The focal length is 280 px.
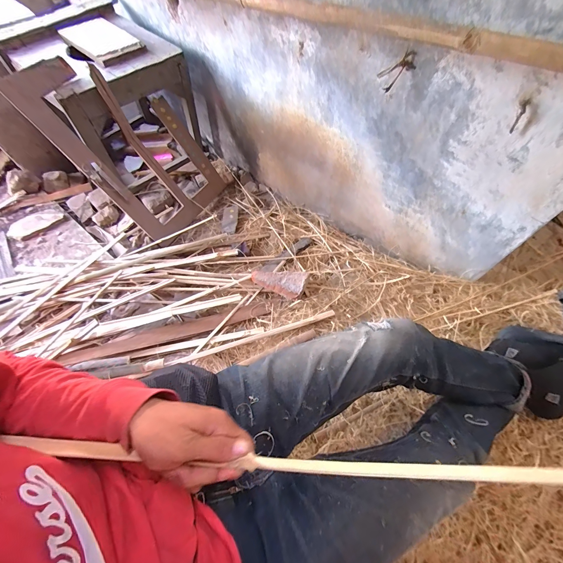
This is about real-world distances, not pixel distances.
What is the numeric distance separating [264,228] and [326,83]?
0.508 meters

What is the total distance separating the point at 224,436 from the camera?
0.277 m

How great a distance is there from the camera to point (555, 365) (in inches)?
26.38

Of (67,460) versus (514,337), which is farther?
(514,337)

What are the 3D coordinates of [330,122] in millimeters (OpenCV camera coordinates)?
(143, -460, 800)

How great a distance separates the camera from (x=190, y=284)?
36.99 inches

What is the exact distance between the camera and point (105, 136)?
120.9cm

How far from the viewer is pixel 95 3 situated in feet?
3.361

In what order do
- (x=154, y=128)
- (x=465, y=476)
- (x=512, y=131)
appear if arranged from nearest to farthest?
(x=465, y=476), (x=512, y=131), (x=154, y=128)

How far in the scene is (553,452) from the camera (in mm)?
651

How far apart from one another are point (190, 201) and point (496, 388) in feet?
3.658

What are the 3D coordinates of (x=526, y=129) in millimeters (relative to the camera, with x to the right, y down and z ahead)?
(478, -296, 538)

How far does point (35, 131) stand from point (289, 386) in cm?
132.7

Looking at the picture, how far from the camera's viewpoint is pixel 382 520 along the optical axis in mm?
420

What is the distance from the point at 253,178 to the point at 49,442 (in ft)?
3.589

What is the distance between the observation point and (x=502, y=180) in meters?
0.625

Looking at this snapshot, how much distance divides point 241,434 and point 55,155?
4.586ft

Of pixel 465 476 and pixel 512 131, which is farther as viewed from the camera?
pixel 512 131

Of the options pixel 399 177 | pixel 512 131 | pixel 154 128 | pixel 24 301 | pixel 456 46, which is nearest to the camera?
pixel 456 46

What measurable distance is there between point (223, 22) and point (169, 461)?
3.510 ft

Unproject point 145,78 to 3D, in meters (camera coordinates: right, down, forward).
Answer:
(-0.437, -0.649, 0.883)

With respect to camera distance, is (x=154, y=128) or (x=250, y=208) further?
(x=154, y=128)

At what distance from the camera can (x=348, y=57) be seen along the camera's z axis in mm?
650
